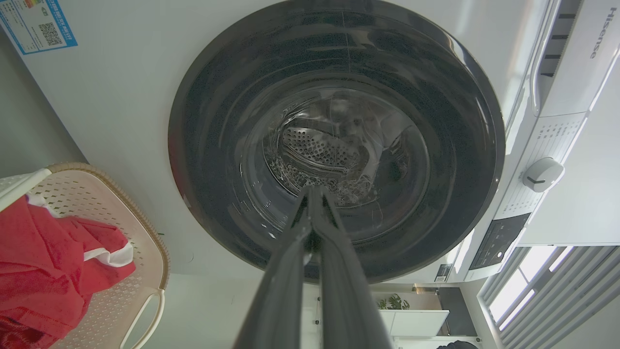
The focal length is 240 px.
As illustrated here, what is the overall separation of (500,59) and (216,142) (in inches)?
15.38

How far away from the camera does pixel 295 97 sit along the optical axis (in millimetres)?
334

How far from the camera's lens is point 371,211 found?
17.63 inches

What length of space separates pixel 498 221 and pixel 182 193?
1.891ft

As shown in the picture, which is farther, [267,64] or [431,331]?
[431,331]

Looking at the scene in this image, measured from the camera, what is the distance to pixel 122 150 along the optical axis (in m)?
0.412

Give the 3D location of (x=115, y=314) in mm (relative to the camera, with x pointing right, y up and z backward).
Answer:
(-339, -224, -392)

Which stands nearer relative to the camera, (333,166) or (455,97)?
(455,97)

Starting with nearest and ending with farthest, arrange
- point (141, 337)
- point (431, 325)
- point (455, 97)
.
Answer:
1. point (455, 97)
2. point (141, 337)
3. point (431, 325)

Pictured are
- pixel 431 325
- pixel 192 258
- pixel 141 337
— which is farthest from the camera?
pixel 431 325

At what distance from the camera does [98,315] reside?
1.257 ft

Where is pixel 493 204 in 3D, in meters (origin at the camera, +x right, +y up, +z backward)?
(0.317, -0.032, -0.397)

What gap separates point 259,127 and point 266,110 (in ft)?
0.099

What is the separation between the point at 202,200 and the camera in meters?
0.412

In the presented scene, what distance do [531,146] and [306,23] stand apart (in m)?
0.364

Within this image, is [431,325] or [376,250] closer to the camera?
[376,250]

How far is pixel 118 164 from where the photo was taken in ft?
1.403

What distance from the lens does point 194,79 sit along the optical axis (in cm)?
30.7

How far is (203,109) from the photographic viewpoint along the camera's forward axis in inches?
12.96

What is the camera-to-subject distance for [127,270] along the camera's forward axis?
43.0 centimetres

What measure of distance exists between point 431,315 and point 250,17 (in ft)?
9.215

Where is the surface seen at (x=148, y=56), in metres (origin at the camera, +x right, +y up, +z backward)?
(-0.226, 0.181, -0.320)

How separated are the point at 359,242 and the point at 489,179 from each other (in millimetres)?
239
